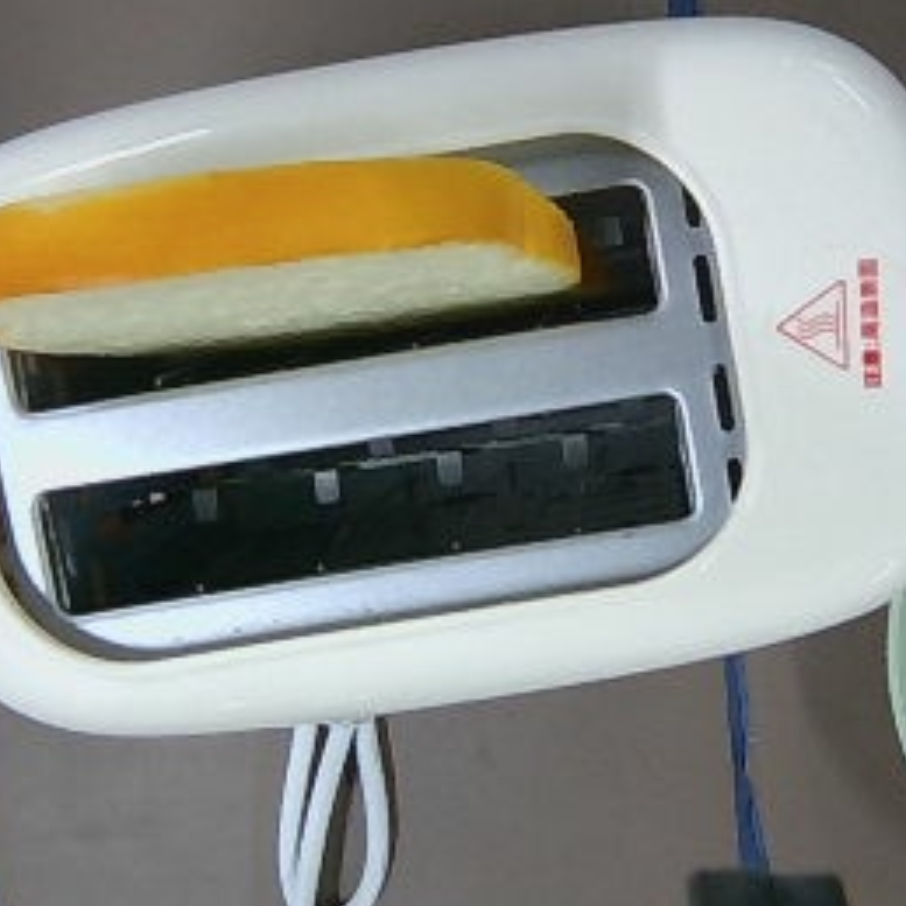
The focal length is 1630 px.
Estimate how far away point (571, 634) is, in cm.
31.9
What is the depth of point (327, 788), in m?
0.49
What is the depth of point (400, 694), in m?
0.32
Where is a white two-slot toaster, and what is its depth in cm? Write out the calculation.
Pixel: (694, 456)
Endpoints: (377, 62), (481, 697)
Apparent size = √((481 − 377)² + (697 − 62)²) = 643 px
Real size ≈ 12.6 cm
Depth = focal length × real size / apparent size = 1630 × 12.6 / 643 = 31.9 cm
